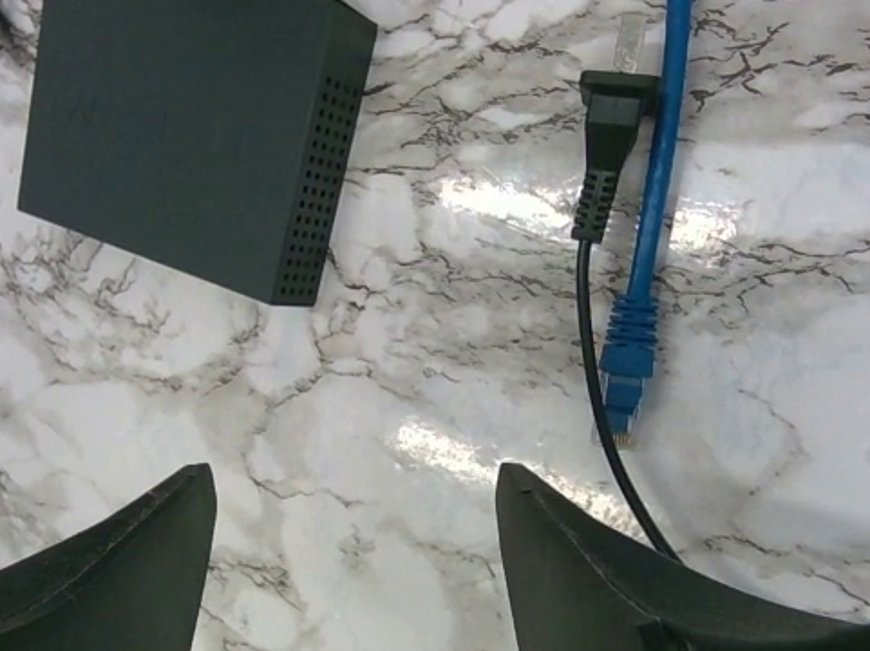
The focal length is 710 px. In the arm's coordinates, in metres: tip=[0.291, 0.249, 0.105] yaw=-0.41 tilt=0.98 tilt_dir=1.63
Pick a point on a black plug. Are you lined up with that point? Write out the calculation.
Black plug: pixel (603, 123)
Where the gripper would land if lowered vertically: (519, 441)
Gap right in the image ≈ 0.035 m
Gap up in the image ≈ 0.085 m
Image right, in the arm's axes = (cos(yaw), sin(yaw)) = (cos(-0.41), sin(-0.41)) = (0.917, -0.399)
Image up, in the arm's axes = (-sin(yaw), cos(yaw)) = (0.399, 0.917)
Move = gap right · image right + gap up · image up = 0.035 · (0.917, -0.399) + 0.085 · (0.399, 0.917) = (0.066, 0.064) m
New position = tip + move = (0.291, 0.249) + (0.066, 0.064) = (0.357, 0.313) m
Distance to move = √(0.066² + 0.064²) = 0.092 m
Lined up (within 0.02 m)? 0.092 ≥ 0.02, so no
